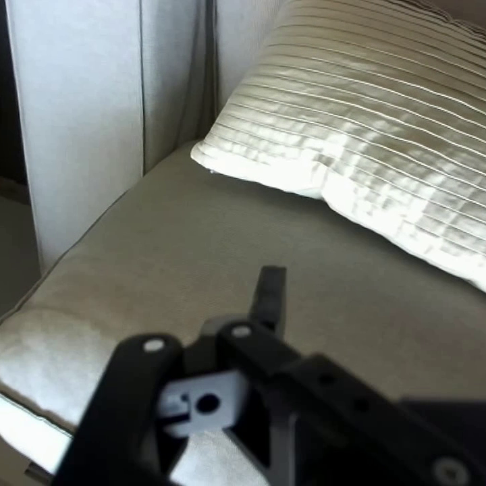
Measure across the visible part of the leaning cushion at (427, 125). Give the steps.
Real size ≈ 23.2 cm
Opposite edges: (379, 234), (472, 25)
Size in pixels = √((472 - 379)² + (234 - 25)²) = 229 px
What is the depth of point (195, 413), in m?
0.114
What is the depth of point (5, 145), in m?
1.357
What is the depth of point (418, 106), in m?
0.451
